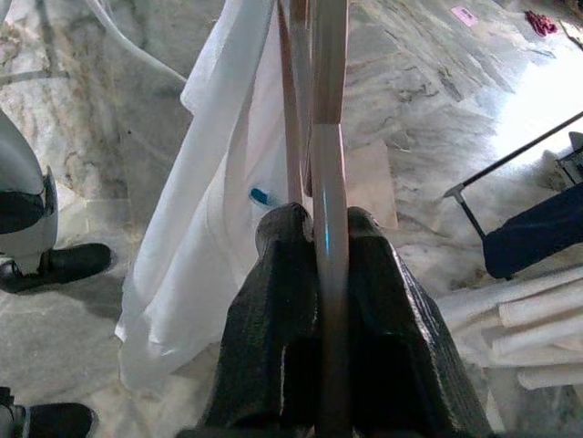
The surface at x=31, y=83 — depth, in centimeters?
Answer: 87.6
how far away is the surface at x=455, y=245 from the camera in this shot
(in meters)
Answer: 1.094
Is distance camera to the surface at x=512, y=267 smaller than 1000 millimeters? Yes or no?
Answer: Yes.
